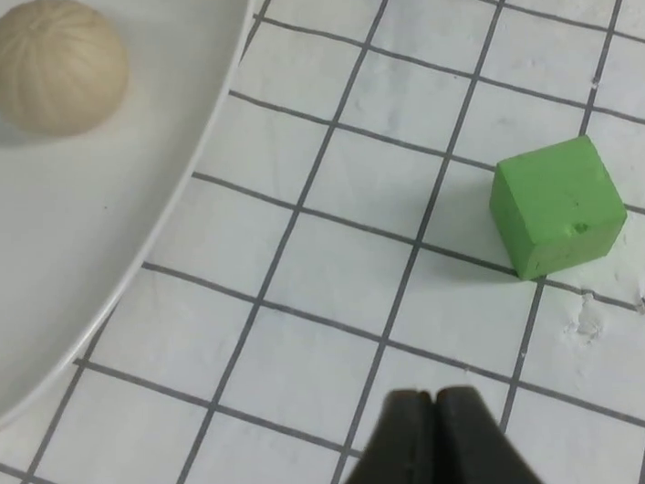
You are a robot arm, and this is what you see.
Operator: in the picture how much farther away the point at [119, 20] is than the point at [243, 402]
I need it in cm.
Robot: 7.3 centimetres
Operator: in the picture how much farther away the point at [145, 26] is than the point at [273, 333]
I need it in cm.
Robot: 6.1 centimetres
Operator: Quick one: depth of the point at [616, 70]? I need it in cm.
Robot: 34.3 centimetres
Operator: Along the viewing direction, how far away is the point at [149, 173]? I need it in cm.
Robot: 33.6 centimetres
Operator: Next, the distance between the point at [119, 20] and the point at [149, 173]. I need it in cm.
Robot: 8.0 centimetres
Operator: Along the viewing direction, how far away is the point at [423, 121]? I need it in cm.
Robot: 34.2 centimetres
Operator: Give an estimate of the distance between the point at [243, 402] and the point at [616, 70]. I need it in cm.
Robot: 20.5 centimetres
